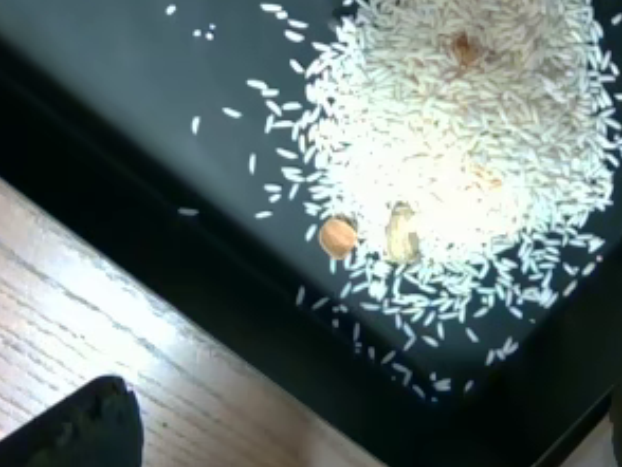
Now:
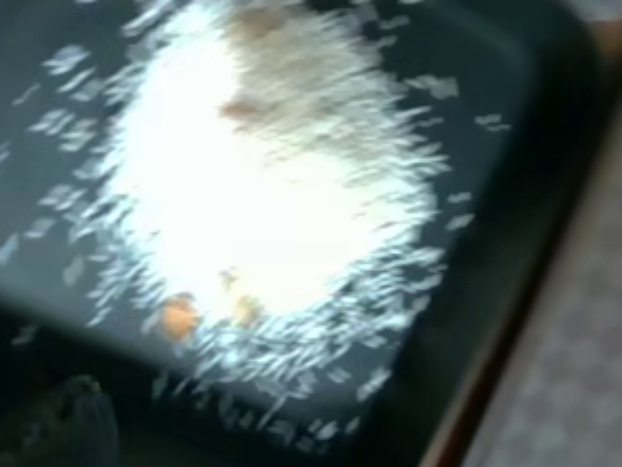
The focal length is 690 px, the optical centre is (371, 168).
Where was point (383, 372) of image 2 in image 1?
[512, 344]
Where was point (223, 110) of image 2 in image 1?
[452, 42]
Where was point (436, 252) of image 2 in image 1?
[598, 242]
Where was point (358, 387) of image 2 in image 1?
[490, 350]
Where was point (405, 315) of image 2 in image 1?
[550, 295]
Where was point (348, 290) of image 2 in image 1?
[510, 254]
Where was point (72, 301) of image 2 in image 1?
[248, 188]
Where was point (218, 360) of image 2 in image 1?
[368, 286]
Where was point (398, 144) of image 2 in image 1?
[609, 125]
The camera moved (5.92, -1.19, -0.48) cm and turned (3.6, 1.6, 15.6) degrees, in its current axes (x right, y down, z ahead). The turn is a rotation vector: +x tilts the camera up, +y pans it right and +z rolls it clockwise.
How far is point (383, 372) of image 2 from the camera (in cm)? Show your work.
Match in image 1: (512, 344)
Lens distortion: small
Corrected for the turn = (512, 344) rotated by (-3.6, -1.6, -15.6) degrees = (543, 347)
Parallax in x = 543 - 383 = 160 px
Pixels from centre = 543 - 371 = 172 px
Depth = (focal length · move right - pixels from centre · move ahead) / parallax = (690 · 5.92 - 172 · (-0.48)) / 160 = (4084.8 - (-82.56)) / 160 = 4167.36 / 160 = 26.0 cm
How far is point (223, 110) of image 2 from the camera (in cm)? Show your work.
Match in image 1: (452, 42)
Lens distortion: small
Corrected for the turn = (452, 42) rotated by (-3.6, -1.6, -15.6) degrees = (401, 72)
Parallax in x = 401 - 223 = 178 px
Pixels from centre = 401 - 371 = 30 px
Depth = (focal length · move right - pixels from centre · move ahead) / parallax = (690 · 5.92 - 30 · (-0.48)) / 178 = (4084.8 - (-14.4)) / 178 = 4099.2 / 178 = 23.0 cm
